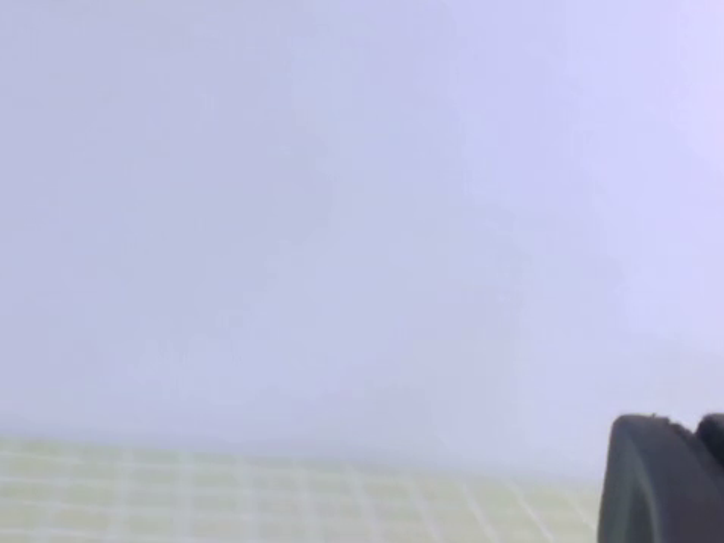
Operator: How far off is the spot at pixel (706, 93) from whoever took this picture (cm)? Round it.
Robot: Roughly 73 cm.
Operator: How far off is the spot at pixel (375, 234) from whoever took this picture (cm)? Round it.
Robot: Roughly 71 cm.
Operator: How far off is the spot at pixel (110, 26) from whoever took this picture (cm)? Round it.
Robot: Roughly 64 cm.
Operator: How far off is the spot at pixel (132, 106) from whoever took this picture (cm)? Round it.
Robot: Roughly 66 cm.
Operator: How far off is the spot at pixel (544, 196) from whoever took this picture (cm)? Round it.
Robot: Roughly 73 cm.
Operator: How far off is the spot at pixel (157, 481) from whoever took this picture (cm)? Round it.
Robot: Roughly 69 cm.
